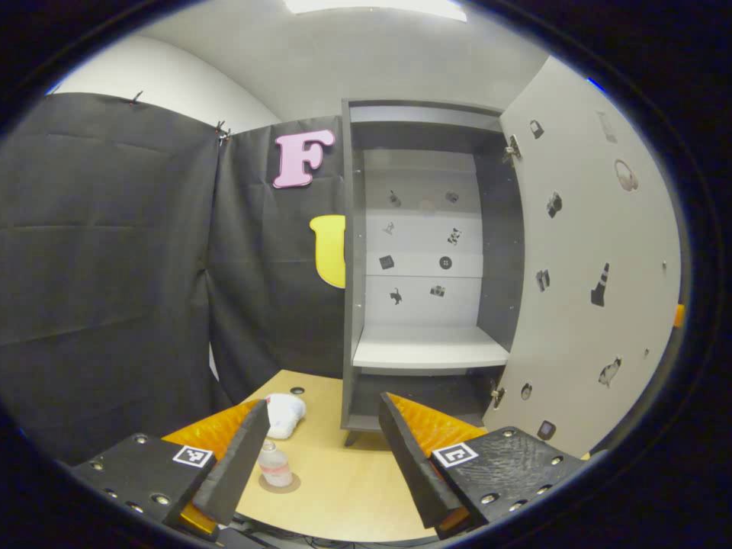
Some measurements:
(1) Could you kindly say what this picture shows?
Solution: It shows a wide-angle view from a gripper facing an open grey cabinet, black curtains and a light wooden table with a few items on it.
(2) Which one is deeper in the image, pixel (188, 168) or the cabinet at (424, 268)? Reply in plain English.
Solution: Pixel (188, 168) is more distant.
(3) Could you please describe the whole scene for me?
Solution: A tall grey cabinet stands with its door open, showing pale shelves and small dark pictures on its back panel and door. To its left, black curtains carry a pink letter F and a yellow letter-like shape. In front, a small clear bottle and a white object rest on a pale wooden table, with the gripper's two fingers reaching in from below.
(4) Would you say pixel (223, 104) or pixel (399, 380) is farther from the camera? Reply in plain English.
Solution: The more distant is pixel (223, 104).
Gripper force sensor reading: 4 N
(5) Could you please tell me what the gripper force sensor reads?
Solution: The gripper force sensor reads 4 N.
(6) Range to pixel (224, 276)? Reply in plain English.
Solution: It's roughly 1003mm from the lens.
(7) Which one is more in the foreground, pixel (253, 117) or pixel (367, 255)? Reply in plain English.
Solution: Pixel (367, 255).
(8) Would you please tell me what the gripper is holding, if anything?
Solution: The gripper is not holding anything between its open fingers.
